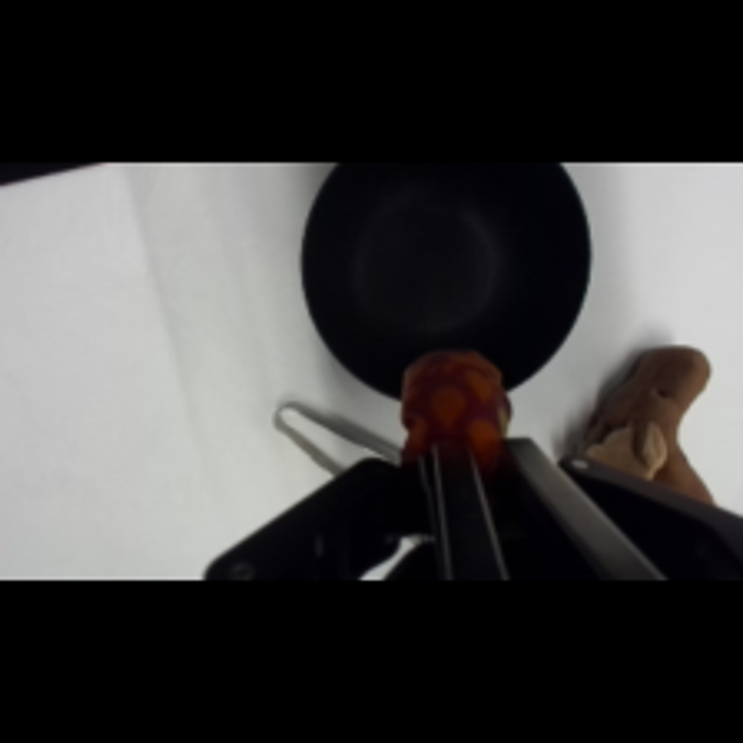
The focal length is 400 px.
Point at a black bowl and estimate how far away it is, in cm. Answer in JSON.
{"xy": [403, 260], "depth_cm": 30.1}
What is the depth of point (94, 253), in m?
0.303
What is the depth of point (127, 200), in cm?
29.7
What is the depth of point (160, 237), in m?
0.301
